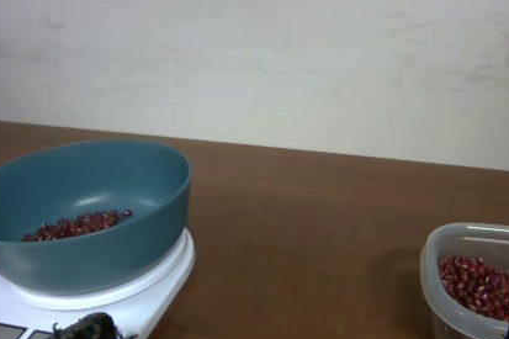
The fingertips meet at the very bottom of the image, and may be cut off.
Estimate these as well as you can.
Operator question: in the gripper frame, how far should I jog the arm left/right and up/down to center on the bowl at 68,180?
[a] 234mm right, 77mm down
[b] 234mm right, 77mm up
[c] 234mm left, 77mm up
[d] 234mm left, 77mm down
[d]
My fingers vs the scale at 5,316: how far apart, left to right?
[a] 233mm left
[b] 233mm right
[a]
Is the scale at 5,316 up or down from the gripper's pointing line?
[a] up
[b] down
[b]
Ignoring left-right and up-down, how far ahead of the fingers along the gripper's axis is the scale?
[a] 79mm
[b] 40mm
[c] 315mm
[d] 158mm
[d]
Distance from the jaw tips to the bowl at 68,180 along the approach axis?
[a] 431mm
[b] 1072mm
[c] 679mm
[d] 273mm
[d]
